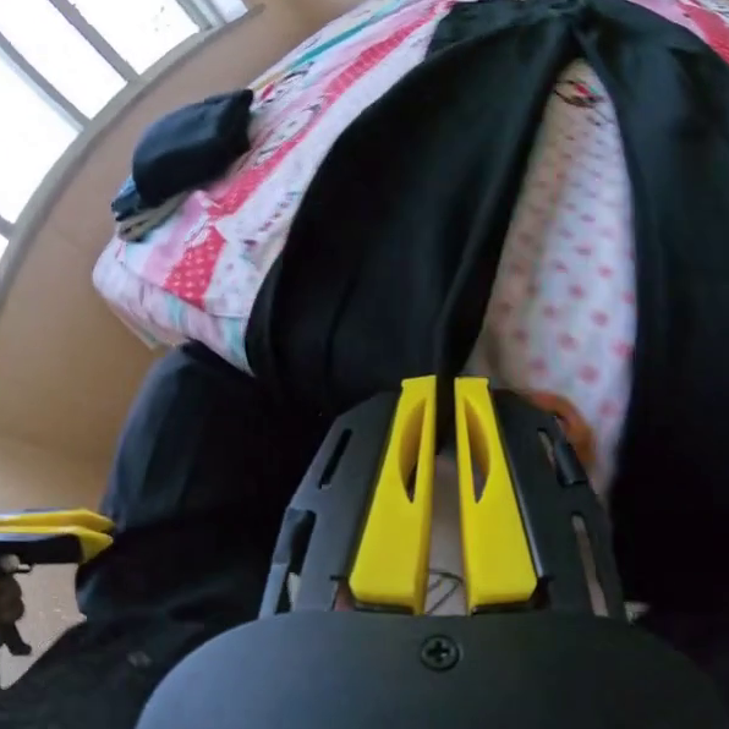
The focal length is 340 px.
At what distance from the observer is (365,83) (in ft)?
1.75

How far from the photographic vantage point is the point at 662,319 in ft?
0.44

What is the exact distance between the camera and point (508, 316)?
0.20 meters

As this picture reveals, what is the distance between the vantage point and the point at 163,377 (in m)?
0.43

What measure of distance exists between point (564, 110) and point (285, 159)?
0.41 metres

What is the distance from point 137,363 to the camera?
154.5cm

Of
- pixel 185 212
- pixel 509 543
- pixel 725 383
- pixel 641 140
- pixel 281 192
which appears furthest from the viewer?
pixel 185 212

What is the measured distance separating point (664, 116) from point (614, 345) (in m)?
0.26

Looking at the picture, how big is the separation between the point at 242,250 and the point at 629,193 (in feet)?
1.34

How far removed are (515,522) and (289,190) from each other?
474 millimetres

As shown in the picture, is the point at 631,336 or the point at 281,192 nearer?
the point at 631,336

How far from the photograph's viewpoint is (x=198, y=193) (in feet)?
1.89

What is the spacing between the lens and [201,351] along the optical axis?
0.45m

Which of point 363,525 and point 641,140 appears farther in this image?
point 641,140

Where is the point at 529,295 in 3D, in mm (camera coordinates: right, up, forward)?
(101, 45, 195)

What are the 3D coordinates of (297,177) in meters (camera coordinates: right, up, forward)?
(-0.101, 0.255, 0.439)

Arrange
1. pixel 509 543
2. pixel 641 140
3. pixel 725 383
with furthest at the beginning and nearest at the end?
pixel 641 140
pixel 725 383
pixel 509 543

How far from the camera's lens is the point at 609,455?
0.14 metres

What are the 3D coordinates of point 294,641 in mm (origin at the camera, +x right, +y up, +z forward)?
(-14, -45, 45)

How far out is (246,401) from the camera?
40.6 centimetres

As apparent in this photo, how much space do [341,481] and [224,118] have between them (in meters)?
0.89

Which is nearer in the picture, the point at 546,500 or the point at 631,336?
the point at 546,500

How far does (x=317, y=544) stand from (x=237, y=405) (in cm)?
36.4
